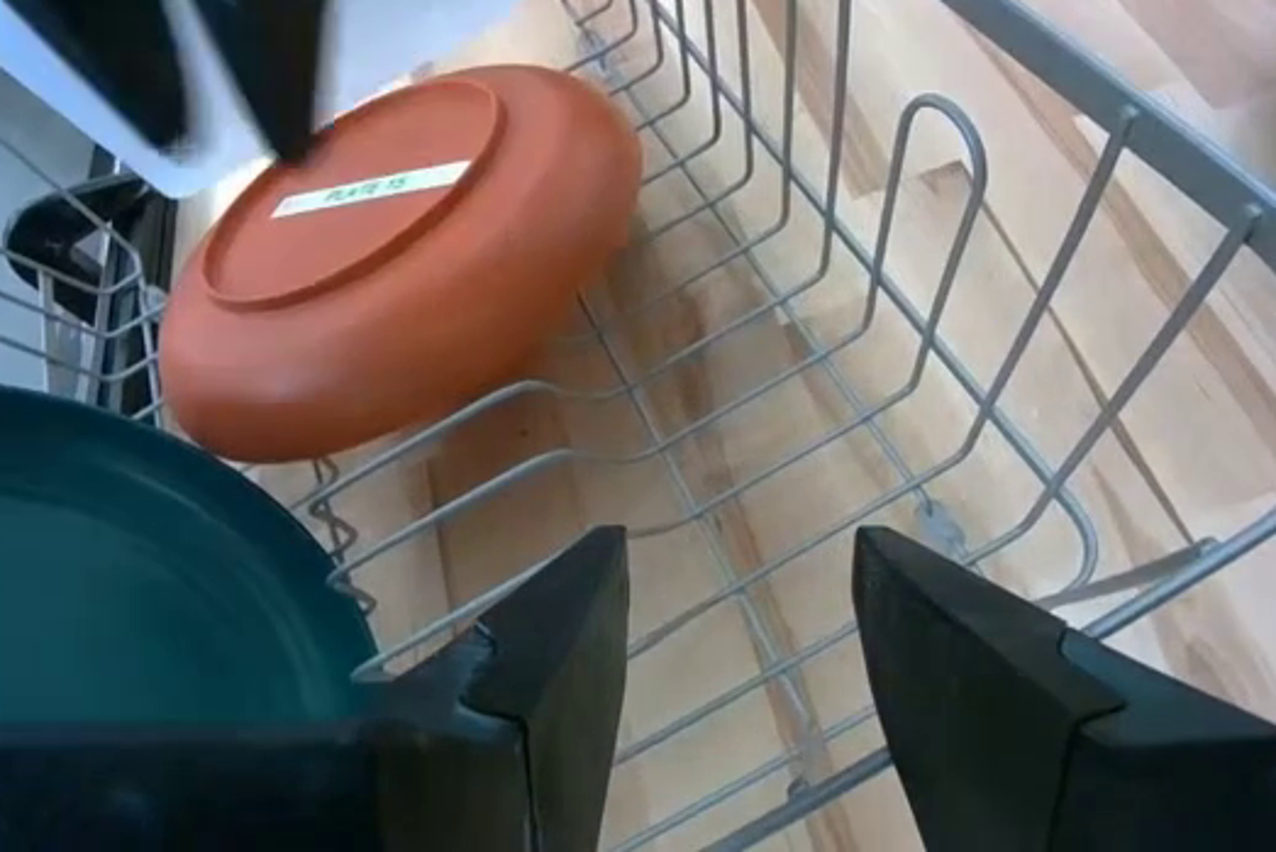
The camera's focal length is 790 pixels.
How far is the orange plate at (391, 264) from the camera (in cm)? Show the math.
Real size ≈ 16.1 cm
Edge pixels: (165, 392), (632, 133)
Apparent size = √((632 − 165)² + (392 − 133)²) = 534 px
Depth = focal length × real size / apparent size = 790 × 16.1 / 534 = 23.8 cm
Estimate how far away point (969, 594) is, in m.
0.083
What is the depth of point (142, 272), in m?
0.356
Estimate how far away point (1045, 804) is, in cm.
6.2
